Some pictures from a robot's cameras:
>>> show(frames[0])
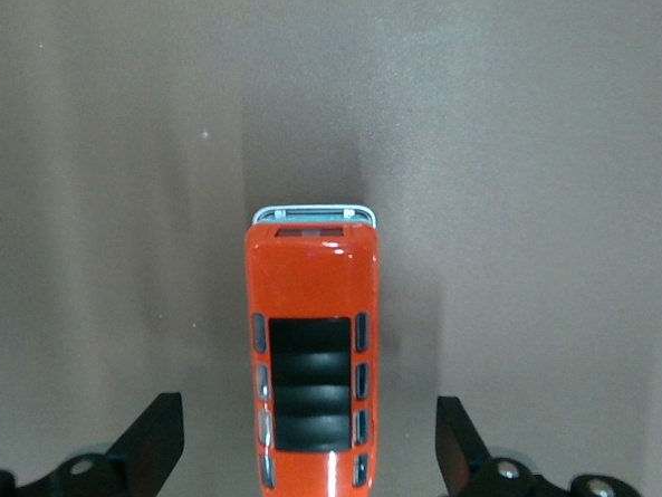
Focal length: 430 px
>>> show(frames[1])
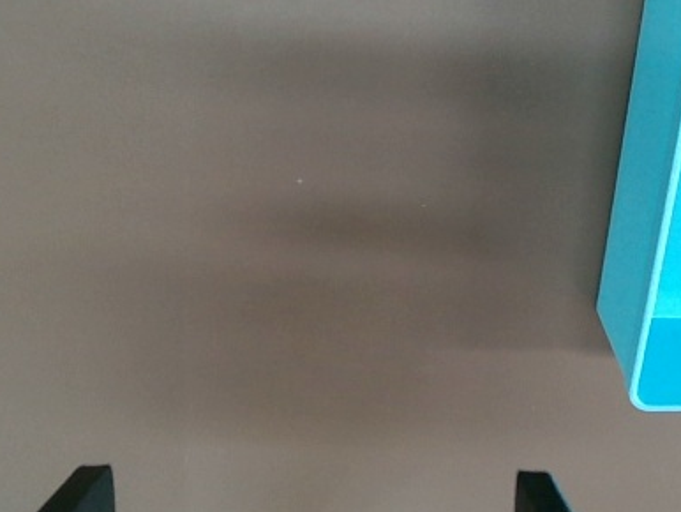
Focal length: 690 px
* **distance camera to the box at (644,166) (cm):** 40
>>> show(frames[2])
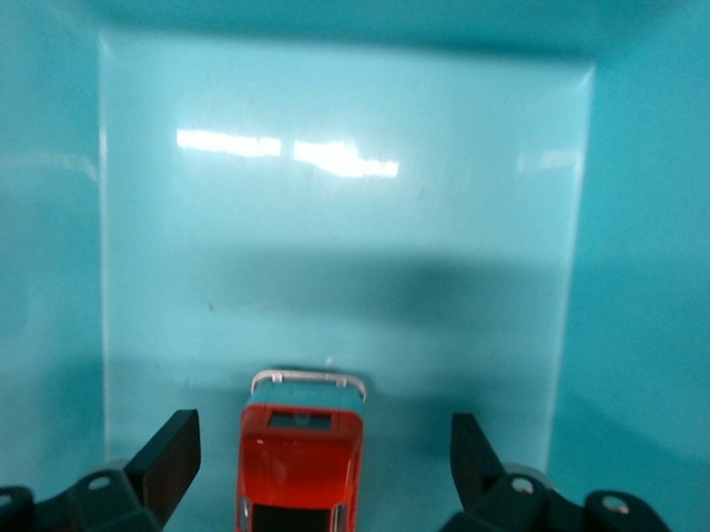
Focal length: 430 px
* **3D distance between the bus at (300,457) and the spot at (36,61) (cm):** 17
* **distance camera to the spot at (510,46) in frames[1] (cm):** 42
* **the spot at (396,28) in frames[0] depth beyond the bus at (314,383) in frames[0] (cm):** 3
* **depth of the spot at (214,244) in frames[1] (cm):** 49
